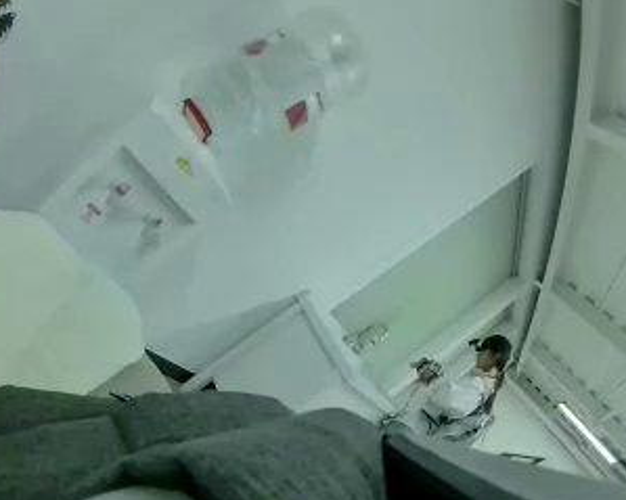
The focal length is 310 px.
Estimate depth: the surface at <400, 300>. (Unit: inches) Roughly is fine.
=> 86 inches
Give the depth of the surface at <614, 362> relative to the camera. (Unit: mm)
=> 2335 millimeters
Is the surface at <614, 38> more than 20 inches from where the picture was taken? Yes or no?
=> yes
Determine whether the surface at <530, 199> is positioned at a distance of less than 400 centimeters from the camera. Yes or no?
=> yes
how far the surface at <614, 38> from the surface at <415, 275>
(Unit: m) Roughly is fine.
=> 1.91 meters
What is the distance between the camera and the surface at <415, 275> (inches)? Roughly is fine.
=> 82 inches
